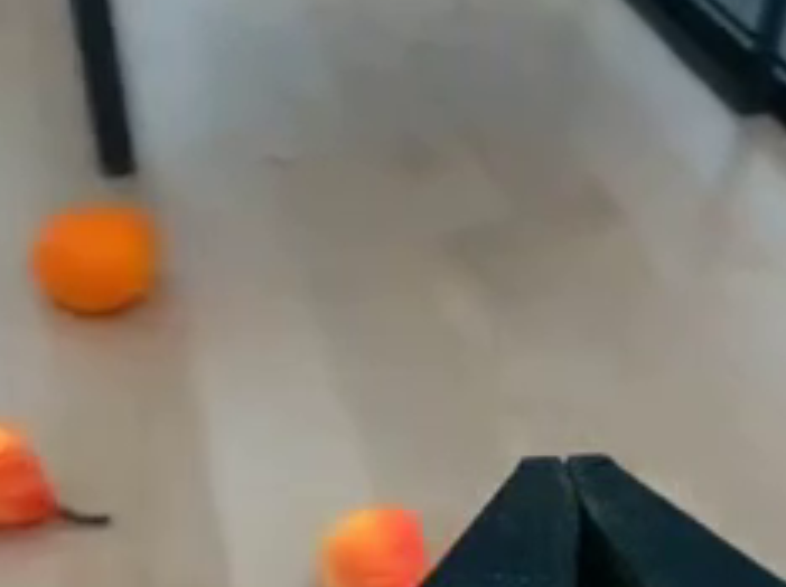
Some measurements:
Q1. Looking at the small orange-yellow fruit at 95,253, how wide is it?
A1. 4.2 cm

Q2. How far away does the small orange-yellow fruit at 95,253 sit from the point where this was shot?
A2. 37.7 cm

